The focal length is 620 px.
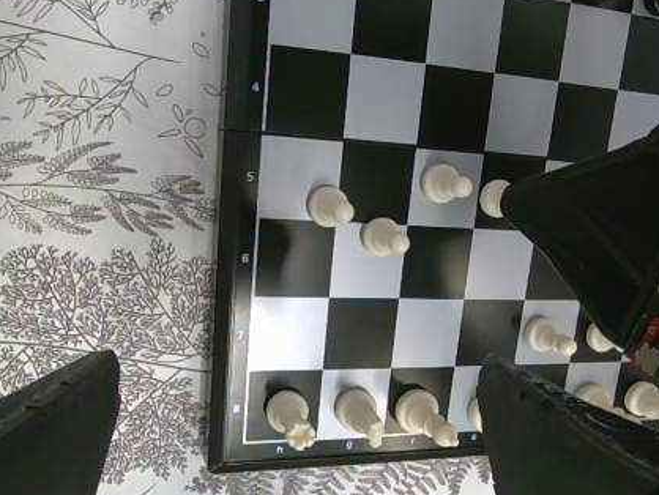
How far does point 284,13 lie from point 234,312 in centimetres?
11.5

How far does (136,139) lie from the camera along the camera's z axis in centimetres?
23.8

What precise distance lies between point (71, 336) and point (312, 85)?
0.453 feet

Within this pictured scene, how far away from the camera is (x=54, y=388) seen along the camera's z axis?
11.1cm

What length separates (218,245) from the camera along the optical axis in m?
0.24

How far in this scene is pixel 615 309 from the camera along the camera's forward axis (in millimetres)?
203

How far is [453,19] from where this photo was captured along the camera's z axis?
9.94 inches

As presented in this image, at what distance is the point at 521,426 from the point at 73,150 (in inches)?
7.47

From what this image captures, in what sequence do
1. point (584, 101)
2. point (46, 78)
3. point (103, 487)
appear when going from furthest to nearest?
1. point (584, 101)
2. point (103, 487)
3. point (46, 78)

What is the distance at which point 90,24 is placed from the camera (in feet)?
0.74

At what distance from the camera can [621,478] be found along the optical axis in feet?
0.27

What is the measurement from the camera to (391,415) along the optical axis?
27.4 centimetres

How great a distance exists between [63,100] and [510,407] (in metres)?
0.19

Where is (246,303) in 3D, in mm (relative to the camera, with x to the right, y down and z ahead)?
(-33, 23, 245)

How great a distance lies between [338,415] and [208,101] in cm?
14.1

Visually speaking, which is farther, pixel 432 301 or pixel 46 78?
pixel 432 301

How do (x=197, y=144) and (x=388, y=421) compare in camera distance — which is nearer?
(x=197, y=144)

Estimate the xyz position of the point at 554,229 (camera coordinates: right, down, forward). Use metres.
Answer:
(0.081, -0.006, 0.226)

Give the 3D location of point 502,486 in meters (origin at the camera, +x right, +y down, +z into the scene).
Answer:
(0.036, 0.051, 0.128)

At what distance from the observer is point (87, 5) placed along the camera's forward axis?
0.23m

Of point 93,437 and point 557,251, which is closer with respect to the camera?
point 93,437

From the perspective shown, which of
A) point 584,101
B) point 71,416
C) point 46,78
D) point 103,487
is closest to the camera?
point 71,416
